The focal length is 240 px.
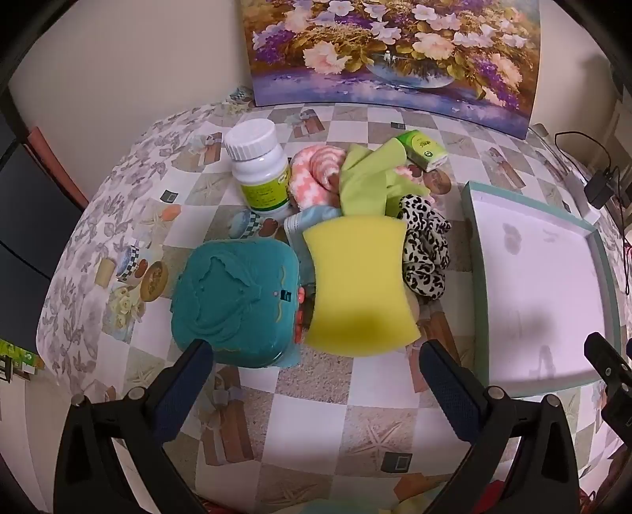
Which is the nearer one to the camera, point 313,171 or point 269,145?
point 269,145

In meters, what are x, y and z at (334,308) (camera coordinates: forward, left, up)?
(0.156, -0.013, -0.024)

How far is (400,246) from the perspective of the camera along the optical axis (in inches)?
6.30

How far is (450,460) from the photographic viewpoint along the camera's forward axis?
0.138 metres

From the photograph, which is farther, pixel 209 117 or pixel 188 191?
pixel 209 117

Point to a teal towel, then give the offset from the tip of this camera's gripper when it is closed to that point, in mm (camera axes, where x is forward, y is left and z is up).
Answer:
[237,300], offset (2, 44, 18)

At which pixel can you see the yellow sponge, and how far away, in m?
[361, 284], 0.157 m

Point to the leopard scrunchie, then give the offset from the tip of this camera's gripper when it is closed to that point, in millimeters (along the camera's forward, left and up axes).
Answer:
(426, 253), offset (60, -95, 51)

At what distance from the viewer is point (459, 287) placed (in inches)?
8.25

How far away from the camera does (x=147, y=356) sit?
20.7 cm

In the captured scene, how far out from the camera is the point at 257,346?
123mm

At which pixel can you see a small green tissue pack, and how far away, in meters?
[422,148], 0.268 meters

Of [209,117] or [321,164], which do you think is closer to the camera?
[321,164]

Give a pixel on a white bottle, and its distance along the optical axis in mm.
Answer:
(260,166), 205 mm

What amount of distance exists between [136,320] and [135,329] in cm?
1.1

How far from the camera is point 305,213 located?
0.224 metres

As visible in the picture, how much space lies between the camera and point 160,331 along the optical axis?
219mm

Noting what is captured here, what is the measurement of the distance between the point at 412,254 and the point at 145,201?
1.329 feet

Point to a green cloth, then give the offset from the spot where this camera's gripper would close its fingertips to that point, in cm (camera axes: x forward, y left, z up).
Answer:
(363, 178), offset (8.3, -4.6, 12.3)

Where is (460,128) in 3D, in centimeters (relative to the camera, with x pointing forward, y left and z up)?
(32.4, -26.5, 26.1)

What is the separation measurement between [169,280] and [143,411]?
0.746 ft

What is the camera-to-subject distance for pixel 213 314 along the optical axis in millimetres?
130

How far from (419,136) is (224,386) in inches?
15.02
